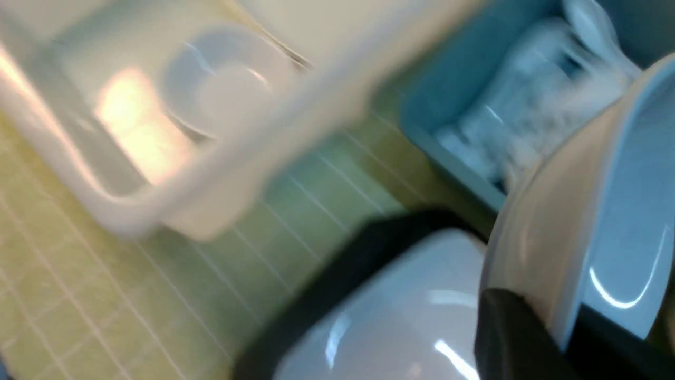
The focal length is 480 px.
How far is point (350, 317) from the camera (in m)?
0.425
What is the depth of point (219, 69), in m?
0.501
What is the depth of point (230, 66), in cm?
50.0
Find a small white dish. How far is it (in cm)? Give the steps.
Pixel: (230, 72)
Endpoints: (179, 121), (265, 38)
Size in the image = sqrt((265 - 179)^2 + (121 - 38)^2) = 120 px
True size ≈ 11.9 cm
Depth = focal length * true size / size in the image = 480 * 11.9 / 120 = 47.6 cm
